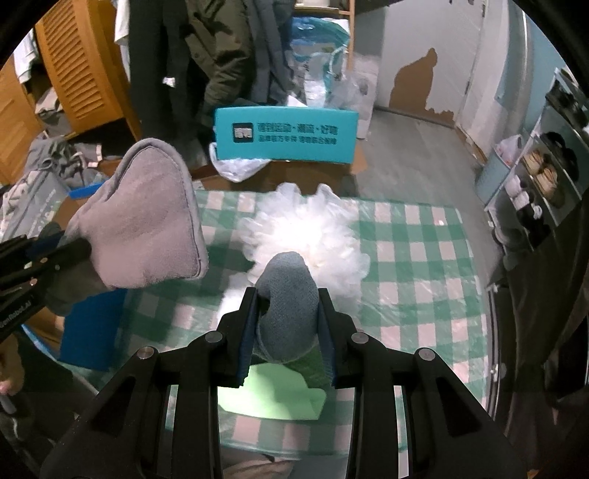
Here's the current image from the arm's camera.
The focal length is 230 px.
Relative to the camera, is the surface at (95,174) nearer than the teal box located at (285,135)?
no

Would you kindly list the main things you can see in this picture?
I can see black grippers, grey and pinkish cloths, a white ruffled item, a pale green piece, a checked tablecloth, a teal box, hanging clothes and a shoe rack.

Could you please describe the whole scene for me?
A black gripper reaches over a table covered with a green and white checked cloth, holding a soft grey piece of fabric. Around it are a white ruffled item, a pale green flat piece and another gripper on the left with a greyish-pink cloth. Hanging clothes, a teal box and a rack of shoes can be seen around the table.

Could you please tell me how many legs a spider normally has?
A spider normally has eight legs.

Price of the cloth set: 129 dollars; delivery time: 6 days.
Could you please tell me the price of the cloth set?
The cloth set costs 129 dollars.

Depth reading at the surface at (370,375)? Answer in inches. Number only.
2.3

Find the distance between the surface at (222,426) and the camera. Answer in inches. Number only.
7.9

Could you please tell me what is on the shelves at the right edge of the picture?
There are several pairs of shoes on the shelves.

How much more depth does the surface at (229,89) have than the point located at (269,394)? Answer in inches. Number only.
8.8

